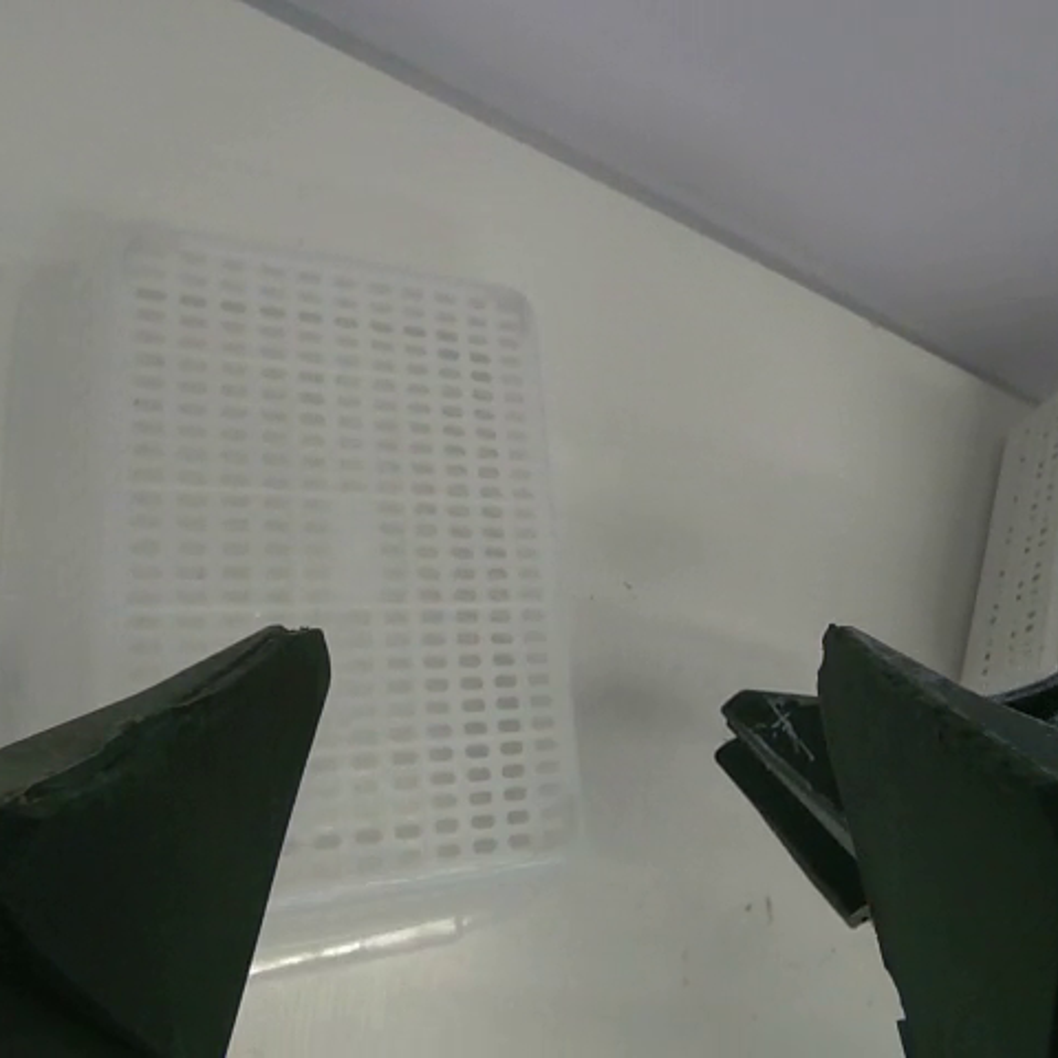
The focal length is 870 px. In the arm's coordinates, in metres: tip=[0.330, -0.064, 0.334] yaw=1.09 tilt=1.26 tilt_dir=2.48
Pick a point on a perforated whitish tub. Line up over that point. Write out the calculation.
Perforated whitish tub: at (261, 439)
Where the gripper would land: (248, 764)
Offset right in the image ~ -0.014 m
Offset up in the image ~ 0.166 m
Image right, in the arm's axes = (cos(yaw), sin(yaw)) = (cos(1.09), sin(1.09)) = (0.462, 0.887)
Image up, in the arm's axes = (-sin(yaw), cos(yaw)) = (-0.887, 0.462)
Move = offset right * image right + offset up * image up = -0.014 * (0.462, 0.887) + 0.166 * (-0.887, 0.462) = (-0.154, 0.064) m
Target = tip + move = (0.330, -0.064) + (-0.154, 0.064) = (0.176, 0.000) m
Length of the move = sqrt((-0.154)**2 + 0.064**2) = 0.167 m
Already lined up (within 0.02 m)? 0.167 >= 0.02, so no
